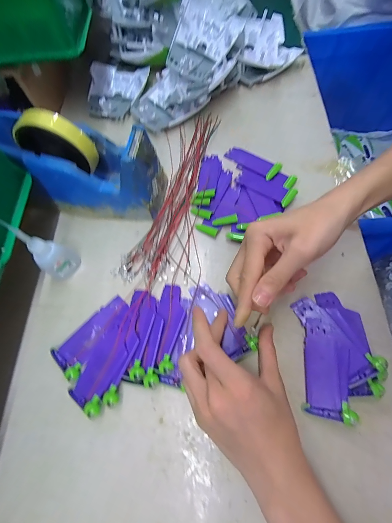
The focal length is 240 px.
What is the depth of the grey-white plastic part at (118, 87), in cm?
40.9
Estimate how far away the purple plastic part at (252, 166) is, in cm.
34.5
